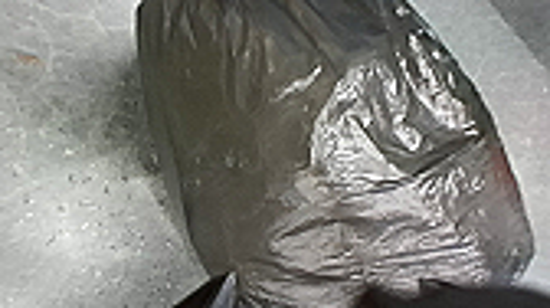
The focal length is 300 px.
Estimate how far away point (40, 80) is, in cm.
26.7
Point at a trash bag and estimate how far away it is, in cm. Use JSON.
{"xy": [247, 149], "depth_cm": 16.4}
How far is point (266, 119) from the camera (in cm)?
16.1
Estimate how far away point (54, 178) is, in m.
0.28
